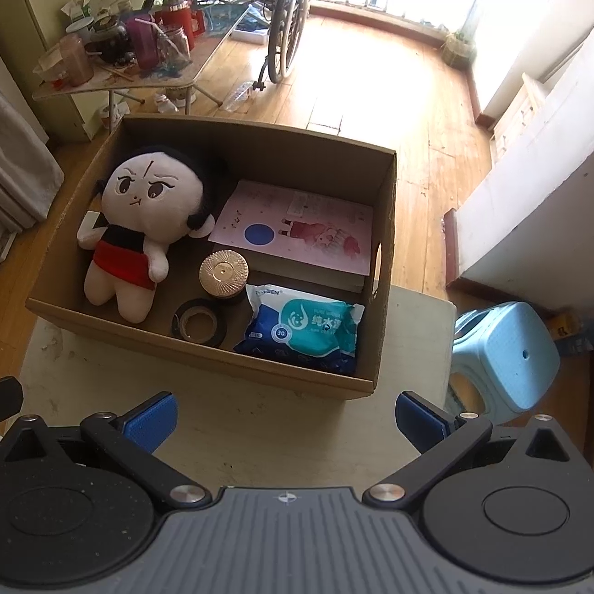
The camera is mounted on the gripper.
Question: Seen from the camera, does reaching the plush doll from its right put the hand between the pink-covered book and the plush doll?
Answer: Yes

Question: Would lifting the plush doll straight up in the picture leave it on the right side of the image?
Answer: No

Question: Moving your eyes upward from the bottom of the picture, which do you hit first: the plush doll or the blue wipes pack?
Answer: The blue wipes pack

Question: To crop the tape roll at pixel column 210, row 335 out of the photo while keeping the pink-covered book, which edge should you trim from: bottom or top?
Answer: Bottom

